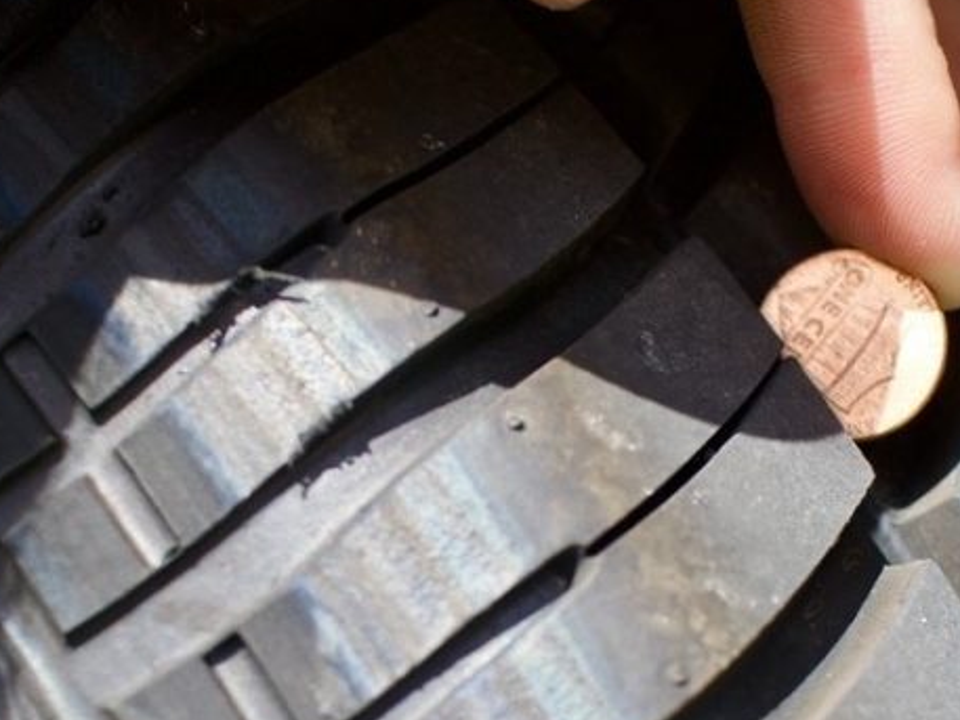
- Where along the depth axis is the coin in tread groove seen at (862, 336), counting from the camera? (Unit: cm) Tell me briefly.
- It's 29.7 cm away.
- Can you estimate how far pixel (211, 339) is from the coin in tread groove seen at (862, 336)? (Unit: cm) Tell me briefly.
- Close to 6.7 cm.
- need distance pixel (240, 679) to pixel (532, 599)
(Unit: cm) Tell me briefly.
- Somewhere around 2.6 cm.
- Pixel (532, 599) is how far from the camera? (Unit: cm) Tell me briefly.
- It's roughly 26.3 cm from the lens.
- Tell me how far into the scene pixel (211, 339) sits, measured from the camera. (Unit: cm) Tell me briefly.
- It's about 26.8 cm away.
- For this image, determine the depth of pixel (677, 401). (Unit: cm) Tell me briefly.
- Depth: 27.3 cm.
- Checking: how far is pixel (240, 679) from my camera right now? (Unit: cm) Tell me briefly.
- Maybe 26.3 cm.
